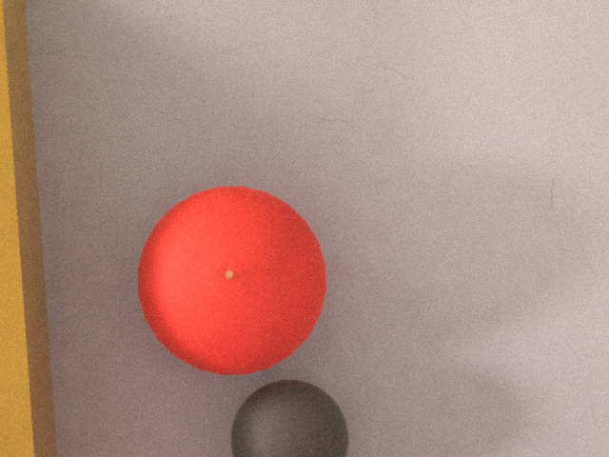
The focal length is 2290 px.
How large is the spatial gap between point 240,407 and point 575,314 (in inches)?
5.16

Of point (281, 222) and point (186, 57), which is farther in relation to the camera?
point (186, 57)

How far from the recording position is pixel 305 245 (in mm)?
807

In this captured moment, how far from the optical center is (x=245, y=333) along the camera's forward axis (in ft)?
2.61

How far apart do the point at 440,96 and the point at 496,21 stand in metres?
0.04

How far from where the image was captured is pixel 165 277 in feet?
2.62

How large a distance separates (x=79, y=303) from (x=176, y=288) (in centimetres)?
7.0

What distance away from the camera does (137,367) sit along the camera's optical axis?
0.85 m

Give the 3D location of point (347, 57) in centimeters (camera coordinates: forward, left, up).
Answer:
(86.2, -1.6, 6.4)

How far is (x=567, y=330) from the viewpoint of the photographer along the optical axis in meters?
0.85

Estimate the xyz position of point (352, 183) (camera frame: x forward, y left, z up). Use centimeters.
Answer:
(85.8, -1.8, 1.7)

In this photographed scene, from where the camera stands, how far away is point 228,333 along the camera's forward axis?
79.6cm

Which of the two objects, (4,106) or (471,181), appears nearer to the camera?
(4,106)

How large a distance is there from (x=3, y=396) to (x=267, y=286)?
9.8 centimetres

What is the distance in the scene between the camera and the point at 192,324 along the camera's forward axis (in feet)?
2.61

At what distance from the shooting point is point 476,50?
0.86 metres
